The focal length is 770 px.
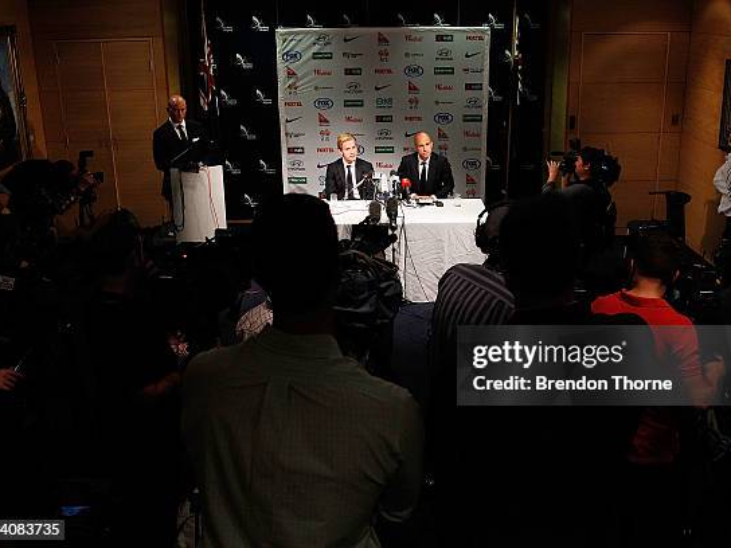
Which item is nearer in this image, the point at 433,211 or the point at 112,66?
the point at 433,211

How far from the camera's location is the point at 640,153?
308 inches

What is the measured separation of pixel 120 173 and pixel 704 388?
715cm

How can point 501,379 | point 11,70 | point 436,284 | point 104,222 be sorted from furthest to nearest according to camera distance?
point 11,70
point 436,284
point 104,222
point 501,379

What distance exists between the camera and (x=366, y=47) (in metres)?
7.89

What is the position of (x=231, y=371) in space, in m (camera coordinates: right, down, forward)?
(-0.19, 0.14, 1.10)

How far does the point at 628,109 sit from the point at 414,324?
379 cm

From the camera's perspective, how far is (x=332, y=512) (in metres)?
1.05

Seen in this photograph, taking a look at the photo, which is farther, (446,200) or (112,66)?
(112,66)

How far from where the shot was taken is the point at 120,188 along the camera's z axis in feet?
27.1

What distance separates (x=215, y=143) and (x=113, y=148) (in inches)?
41.3

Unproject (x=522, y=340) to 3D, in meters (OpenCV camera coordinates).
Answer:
(0.32, 0.13, 1.56)

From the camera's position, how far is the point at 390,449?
3.49 feet

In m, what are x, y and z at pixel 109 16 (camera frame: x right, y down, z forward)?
(-2.57, -2.58, 7.83)

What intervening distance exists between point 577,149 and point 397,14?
8.92 ft

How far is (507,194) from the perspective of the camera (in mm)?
8342

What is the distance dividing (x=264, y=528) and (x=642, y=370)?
41.3 inches

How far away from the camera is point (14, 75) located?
7488 millimetres

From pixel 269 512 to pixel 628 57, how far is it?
24.6ft

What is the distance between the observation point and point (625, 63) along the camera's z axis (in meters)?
7.61

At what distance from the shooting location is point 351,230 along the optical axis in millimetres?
5382

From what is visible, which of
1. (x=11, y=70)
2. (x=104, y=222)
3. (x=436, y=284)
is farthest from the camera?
(x=11, y=70)

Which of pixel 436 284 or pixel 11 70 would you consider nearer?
pixel 436 284
